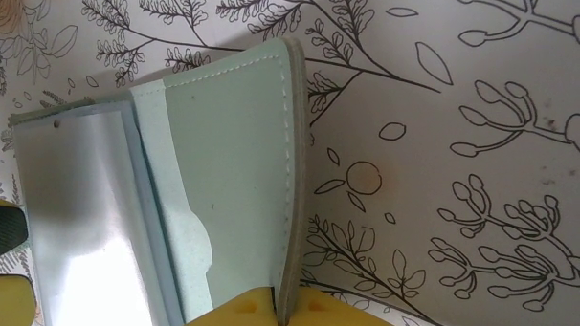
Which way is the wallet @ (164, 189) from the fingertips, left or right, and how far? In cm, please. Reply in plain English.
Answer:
Centering the tool tip on the wallet @ (164, 189) calls for a sideways translation of 3.7 cm left.
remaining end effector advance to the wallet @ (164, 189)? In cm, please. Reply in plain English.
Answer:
To be level with the wallet @ (164, 189), the gripper must still advance 3.7 cm.
